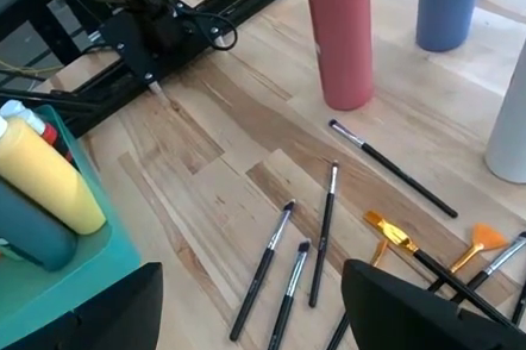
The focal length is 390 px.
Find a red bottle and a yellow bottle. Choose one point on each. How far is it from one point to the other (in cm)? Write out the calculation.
Red bottle: pixel (340, 11), depth ≈ 30.6 cm
Yellow bottle: pixel (16, 152), depth ≈ 32.0 cm
Difference across the image ≈ 28.9 cm
Depth difference = 32.0 − 30.6 = 1.4 cm
Distance = √(difference across the image² + depth difference²) = √(28.9² + 1.4²) = 28.9 cm
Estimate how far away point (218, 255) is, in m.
0.36
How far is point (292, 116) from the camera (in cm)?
41.8
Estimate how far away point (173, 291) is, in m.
0.35
